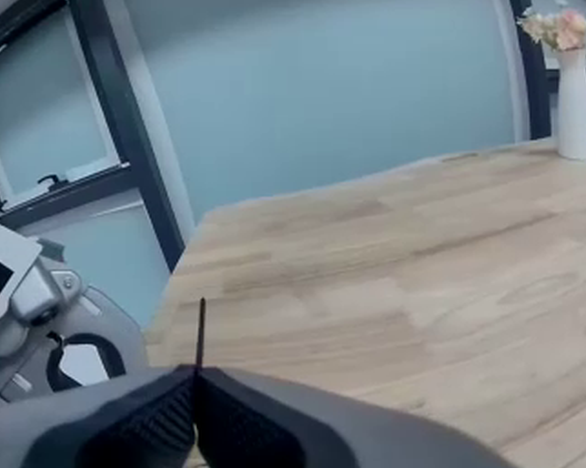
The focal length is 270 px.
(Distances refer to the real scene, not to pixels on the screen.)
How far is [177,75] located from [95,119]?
39.6 cm

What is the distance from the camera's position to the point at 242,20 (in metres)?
0.868

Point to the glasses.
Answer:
(201,332)

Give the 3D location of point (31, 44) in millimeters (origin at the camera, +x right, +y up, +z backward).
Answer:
(-1030, 858, -678)

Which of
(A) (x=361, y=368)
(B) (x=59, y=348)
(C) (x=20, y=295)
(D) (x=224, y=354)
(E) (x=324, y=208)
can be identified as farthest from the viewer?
(E) (x=324, y=208)

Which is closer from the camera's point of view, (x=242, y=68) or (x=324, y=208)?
(x=324, y=208)

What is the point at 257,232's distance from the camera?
0.528m

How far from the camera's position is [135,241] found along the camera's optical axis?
1.086 metres

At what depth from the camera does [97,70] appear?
72.9 centimetres

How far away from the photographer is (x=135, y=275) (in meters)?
1.148

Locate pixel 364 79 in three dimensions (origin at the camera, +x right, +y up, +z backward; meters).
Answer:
(0.302, 0.576, -1.023)

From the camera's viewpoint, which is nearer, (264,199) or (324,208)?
(324,208)

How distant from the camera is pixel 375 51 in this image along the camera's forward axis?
39.05 inches

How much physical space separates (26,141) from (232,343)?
1.377 m

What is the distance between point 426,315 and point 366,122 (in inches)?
38.30

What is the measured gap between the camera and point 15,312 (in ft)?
0.278

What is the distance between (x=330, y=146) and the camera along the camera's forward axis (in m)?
1.094

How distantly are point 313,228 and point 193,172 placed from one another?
0.725m
